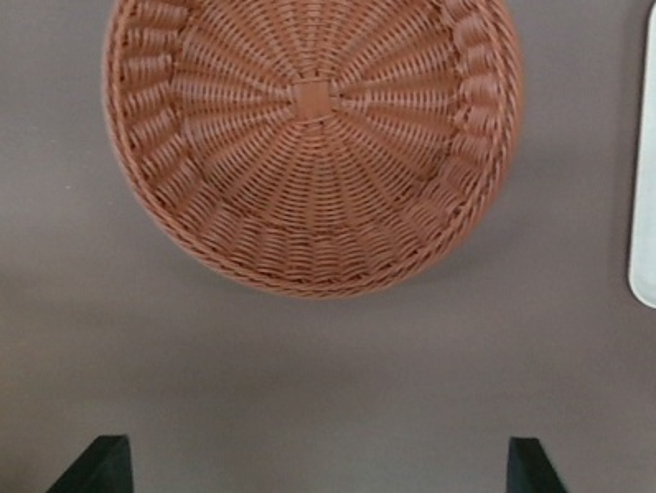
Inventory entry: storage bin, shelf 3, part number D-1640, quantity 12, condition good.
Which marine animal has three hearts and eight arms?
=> An octopus
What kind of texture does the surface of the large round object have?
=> It has a woven, wicker-like texture with strands radiating out from the centre.
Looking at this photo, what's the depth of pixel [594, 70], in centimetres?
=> 47.3
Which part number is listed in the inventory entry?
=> D-1640
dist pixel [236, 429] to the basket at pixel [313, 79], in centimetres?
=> 33.1
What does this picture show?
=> A round reddish-brown wicker basket sits on a plain grey surface, with the edge of a white object at the right and two dark gripper tips at the bottom.
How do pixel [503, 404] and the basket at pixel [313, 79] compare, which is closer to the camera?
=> basket at pixel [313, 79]
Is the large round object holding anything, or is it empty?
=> It is empty.
